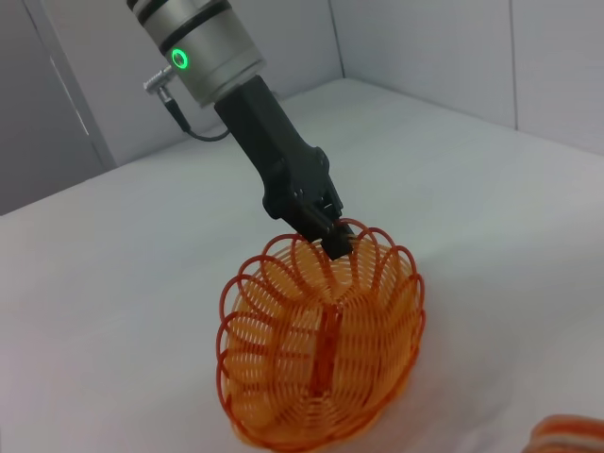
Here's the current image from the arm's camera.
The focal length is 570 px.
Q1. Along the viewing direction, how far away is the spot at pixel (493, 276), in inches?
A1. 16.8

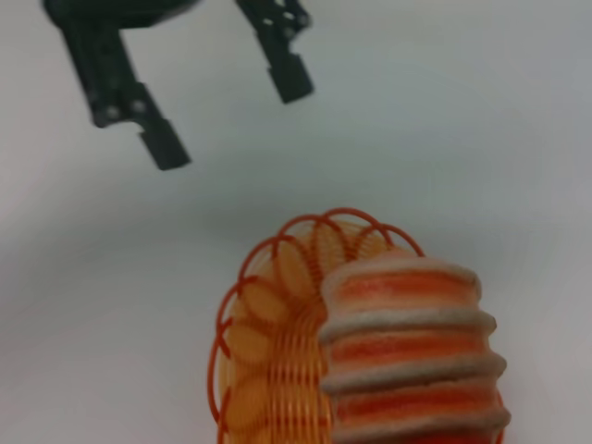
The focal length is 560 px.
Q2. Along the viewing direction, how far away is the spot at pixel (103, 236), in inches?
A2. 12.9

